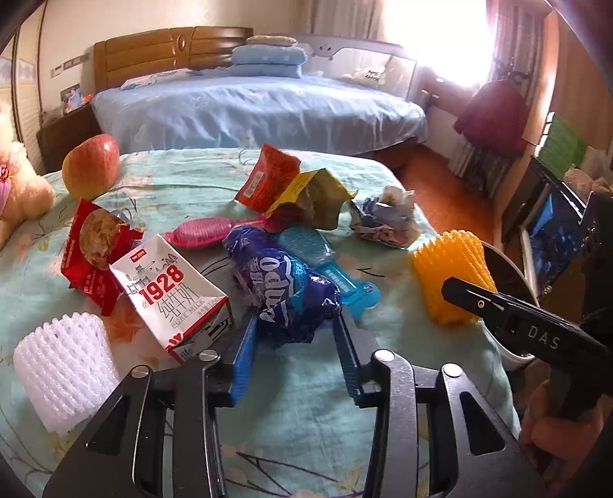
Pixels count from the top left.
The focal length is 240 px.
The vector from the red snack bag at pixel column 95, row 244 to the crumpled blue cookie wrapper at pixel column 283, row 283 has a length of 0.143 meters.
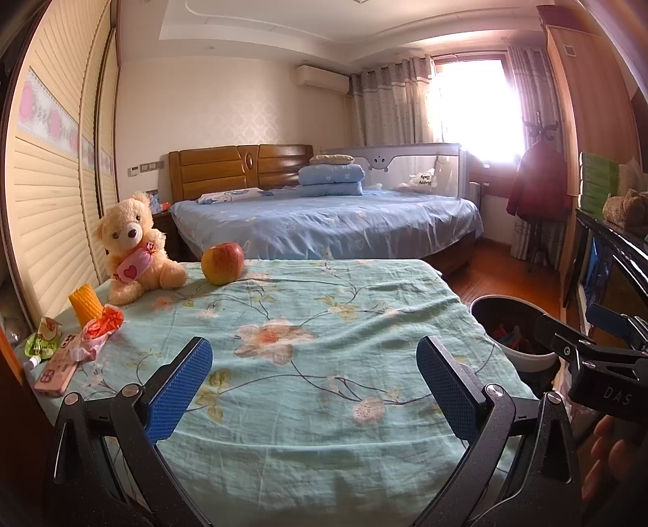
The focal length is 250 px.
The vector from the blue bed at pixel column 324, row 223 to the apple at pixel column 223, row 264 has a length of 0.404 meters.
